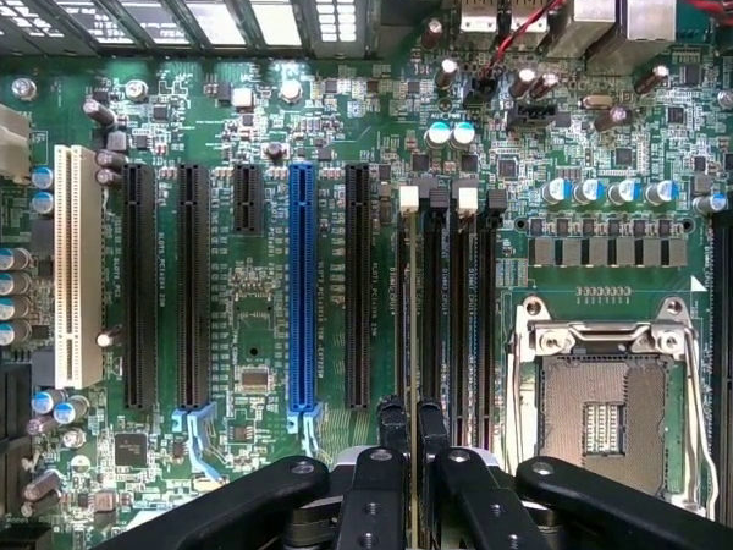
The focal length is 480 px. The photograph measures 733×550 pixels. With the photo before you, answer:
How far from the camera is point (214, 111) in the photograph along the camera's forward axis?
0.18m

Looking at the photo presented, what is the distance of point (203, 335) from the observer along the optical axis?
0.18m

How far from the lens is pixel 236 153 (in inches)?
7.26

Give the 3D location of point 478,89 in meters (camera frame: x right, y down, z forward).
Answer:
(0.040, -0.067, 0.173)

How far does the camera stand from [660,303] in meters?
0.19

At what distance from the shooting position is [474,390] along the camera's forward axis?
0.598 feet

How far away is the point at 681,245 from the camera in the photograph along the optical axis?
18.0cm

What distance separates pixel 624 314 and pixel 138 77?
8.21 inches

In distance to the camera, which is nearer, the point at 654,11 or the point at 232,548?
the point at 232,548

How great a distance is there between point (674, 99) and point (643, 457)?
141mm

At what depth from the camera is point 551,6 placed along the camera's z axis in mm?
141

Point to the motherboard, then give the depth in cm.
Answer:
(262, 339), 18.4 cm

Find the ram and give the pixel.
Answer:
(413, 483)

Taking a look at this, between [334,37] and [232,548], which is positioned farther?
[334,37]

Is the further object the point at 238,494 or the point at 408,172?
the point at 408,172

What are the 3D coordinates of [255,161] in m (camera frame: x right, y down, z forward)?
(-0.042, -0.043, 0.184)

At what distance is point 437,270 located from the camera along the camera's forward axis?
0.597 ft

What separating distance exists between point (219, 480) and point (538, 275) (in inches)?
5.74

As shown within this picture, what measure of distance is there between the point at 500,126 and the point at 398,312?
0.08 metres
